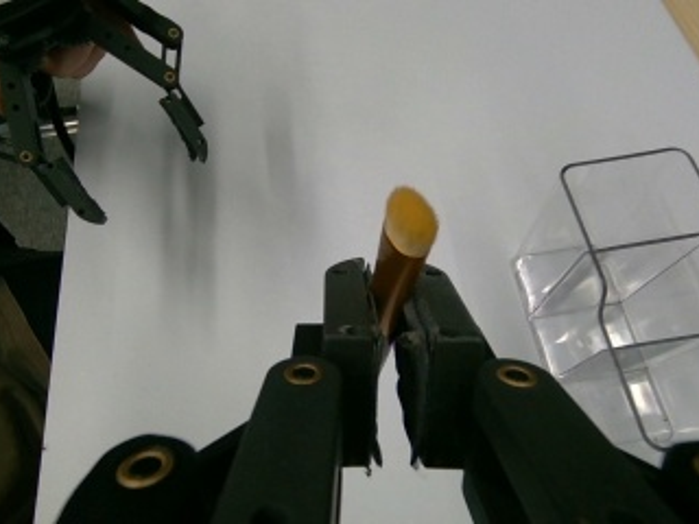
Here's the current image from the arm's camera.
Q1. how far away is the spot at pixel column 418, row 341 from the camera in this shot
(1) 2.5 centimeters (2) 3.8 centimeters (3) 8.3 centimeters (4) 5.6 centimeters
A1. (3)

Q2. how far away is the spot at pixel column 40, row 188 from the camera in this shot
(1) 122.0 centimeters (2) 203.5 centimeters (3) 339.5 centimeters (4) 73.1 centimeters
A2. (1)

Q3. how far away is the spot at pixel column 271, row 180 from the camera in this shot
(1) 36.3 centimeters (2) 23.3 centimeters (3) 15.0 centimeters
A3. (1)

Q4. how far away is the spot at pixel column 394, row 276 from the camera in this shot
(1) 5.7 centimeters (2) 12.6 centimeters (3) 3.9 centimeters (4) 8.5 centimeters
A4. (4)

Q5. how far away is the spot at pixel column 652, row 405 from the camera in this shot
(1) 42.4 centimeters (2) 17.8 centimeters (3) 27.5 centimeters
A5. (3)

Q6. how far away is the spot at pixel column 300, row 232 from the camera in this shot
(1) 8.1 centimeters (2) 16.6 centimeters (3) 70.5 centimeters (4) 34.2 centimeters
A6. (4)

